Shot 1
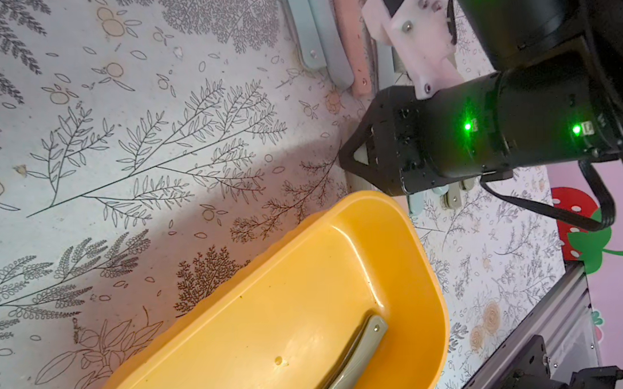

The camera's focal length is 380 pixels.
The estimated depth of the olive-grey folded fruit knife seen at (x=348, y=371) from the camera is 12.3 inches.
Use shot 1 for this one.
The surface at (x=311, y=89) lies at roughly 13.2 inches from the camera.
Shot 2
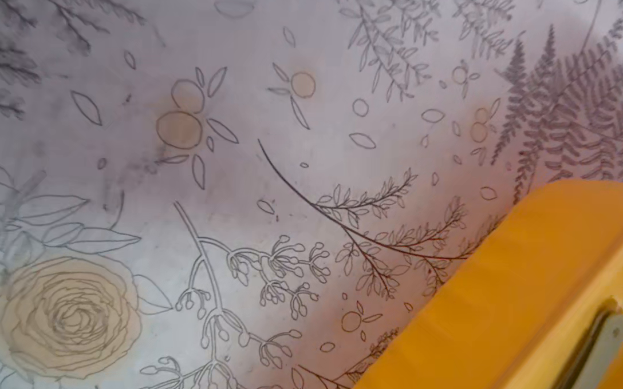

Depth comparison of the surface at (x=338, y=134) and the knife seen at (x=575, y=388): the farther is the knife seen at (x=575, y=388).
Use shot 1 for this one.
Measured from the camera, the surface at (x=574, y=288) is 22.9 inches away.
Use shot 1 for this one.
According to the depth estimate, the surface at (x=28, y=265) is 8.8 inches from the camera.
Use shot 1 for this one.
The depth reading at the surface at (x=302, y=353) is 11.9 inches.
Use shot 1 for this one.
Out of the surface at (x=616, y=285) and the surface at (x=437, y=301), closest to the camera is the surface at (x=437, y=301).
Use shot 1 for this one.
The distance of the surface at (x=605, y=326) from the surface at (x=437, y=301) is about 21.3 inches.
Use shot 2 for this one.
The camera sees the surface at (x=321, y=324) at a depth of 6.0 inches.
